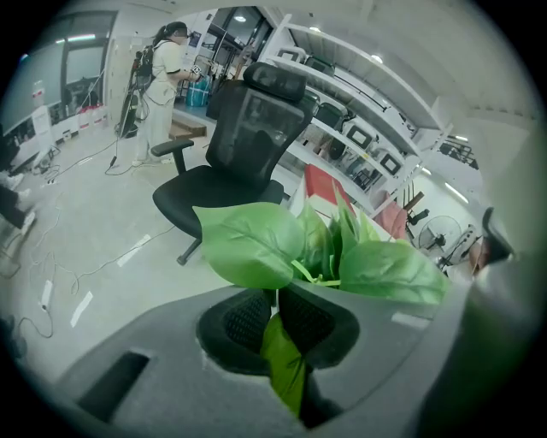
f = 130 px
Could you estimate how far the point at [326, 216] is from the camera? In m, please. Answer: 0.405 m, roughly.
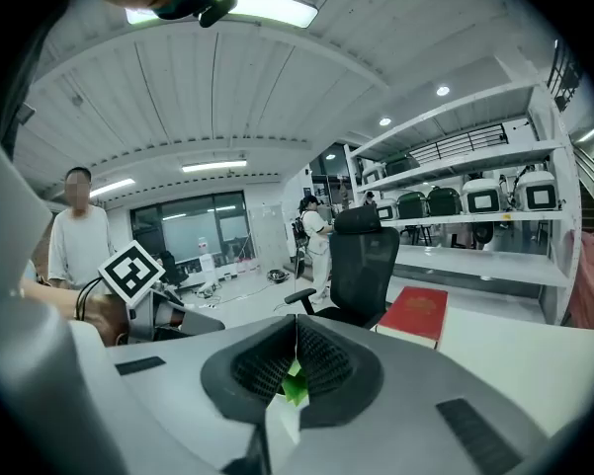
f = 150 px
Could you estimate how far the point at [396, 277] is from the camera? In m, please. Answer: 1.970 m, roughly.
